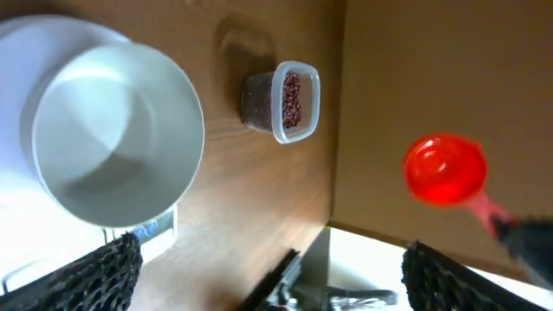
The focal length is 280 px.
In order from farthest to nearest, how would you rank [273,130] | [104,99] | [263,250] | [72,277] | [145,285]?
1. [263,250]
2. [273,130]
3. [145,285]
4. [104,99]
5. [72,277]

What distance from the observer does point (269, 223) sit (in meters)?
0.561

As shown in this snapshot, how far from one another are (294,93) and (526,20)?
24.57 inches

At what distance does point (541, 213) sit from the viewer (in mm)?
707

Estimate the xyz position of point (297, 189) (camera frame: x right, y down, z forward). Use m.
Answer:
(0.049, 0.079, 0.671)

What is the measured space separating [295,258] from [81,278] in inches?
25.37

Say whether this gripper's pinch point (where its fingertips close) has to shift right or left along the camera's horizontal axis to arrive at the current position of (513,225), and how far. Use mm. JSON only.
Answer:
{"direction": "right", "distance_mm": 180}

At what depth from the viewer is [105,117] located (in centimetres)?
20.5

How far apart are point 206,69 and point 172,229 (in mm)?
196

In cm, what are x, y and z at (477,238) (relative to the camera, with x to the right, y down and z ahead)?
(57.3, 23.3, 79.4)

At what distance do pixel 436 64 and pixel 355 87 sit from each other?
224 millimetres

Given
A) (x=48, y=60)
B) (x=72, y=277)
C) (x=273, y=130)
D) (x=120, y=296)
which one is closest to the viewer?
(x=72, y=277)

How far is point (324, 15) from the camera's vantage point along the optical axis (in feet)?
2.241

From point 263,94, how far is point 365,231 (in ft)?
2.361

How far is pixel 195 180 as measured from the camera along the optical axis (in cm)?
35.8

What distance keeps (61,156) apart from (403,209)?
894 millimetres

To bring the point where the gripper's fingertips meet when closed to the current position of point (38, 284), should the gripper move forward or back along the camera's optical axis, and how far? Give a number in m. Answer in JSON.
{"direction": "back", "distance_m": 0.033}

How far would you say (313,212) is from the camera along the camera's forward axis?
31.55 inches

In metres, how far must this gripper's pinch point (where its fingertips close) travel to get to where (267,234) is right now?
0.481

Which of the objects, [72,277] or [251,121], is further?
[251,121]

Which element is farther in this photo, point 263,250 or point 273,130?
point 263,250

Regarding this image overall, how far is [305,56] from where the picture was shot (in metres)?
0.614

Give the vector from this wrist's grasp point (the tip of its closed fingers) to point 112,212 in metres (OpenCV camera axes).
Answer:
(-0.111, 0.005, 0.094)

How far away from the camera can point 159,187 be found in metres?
0.224

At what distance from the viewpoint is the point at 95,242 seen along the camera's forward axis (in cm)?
23.1

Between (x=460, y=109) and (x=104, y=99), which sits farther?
(x=460, y=109)

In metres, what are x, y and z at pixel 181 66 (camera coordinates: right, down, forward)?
(-0.107, -0.101, 0.315)
